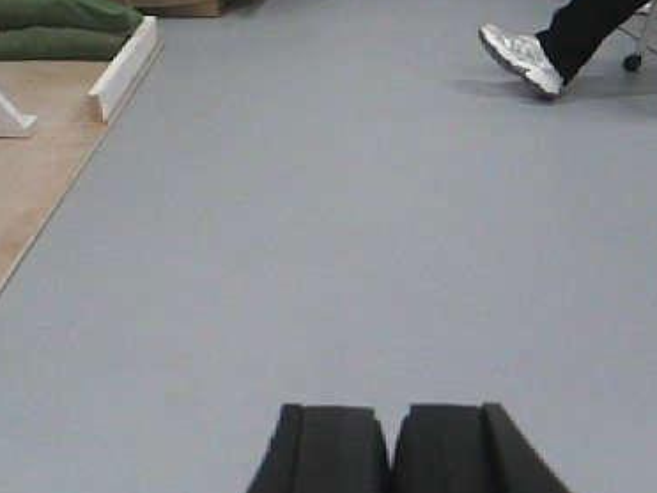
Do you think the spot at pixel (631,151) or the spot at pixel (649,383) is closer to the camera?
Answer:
The spot at pixel (649,383)
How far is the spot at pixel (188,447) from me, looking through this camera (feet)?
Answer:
Roughly 4.6 ft
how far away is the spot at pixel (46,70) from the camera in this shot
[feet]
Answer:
Roughly 9.0 ft
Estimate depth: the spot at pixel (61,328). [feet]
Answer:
Roughly 5.4 ft
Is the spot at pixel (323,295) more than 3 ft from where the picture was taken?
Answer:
Yes
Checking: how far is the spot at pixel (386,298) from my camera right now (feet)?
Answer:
Roughly 5.6 ft
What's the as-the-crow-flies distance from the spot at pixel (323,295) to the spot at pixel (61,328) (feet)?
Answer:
Roughly 1.6 ft
